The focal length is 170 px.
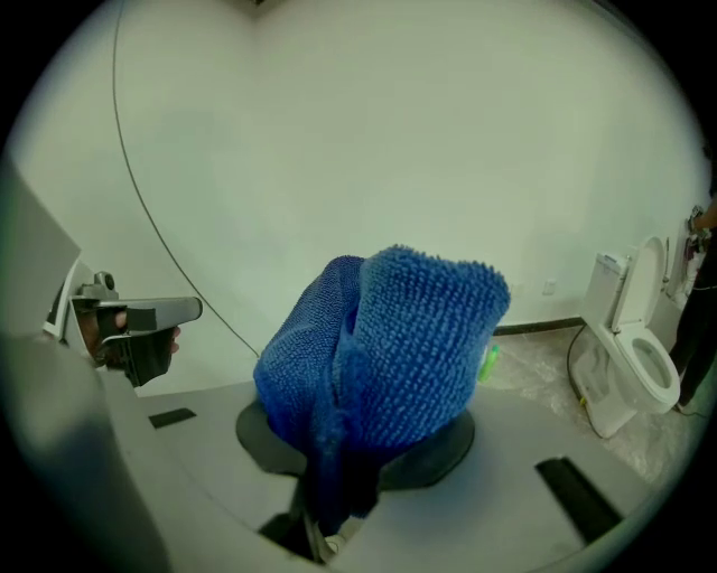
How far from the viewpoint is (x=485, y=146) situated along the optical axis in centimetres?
53.0

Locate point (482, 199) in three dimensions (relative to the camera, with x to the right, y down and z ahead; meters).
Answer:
(0.586, -0.397, 0.649)

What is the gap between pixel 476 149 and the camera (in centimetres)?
55.2

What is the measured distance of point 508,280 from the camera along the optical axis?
772 millimetres

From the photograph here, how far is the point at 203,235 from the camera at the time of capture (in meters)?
0.462

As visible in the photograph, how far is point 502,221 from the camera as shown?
0.657 meters

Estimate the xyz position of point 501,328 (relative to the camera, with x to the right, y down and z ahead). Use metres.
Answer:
(0.961, 0.305, 0.922)

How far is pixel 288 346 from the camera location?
0.223ft

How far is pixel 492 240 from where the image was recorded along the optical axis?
714mm

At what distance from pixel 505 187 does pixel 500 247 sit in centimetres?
30.3

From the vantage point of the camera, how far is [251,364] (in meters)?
0.656

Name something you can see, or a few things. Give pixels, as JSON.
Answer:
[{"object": "cloth", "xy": [387, 358]}]
